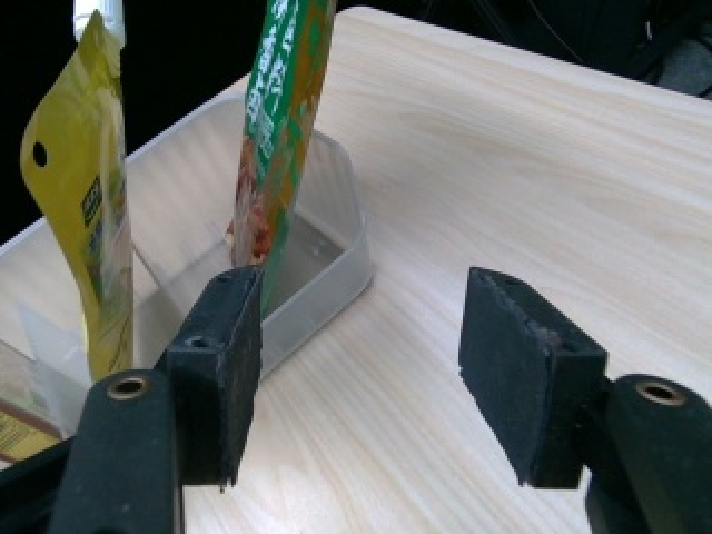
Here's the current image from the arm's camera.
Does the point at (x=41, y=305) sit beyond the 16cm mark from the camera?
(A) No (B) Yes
(B) Yes
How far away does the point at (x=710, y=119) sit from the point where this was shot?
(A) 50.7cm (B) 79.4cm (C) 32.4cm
(C) 32.4cm
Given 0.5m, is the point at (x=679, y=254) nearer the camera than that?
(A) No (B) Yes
(B) Yes
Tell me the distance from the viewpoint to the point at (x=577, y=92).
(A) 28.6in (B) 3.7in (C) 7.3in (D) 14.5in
(D) 14.5in
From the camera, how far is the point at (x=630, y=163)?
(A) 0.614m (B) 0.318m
(B) 0.318m
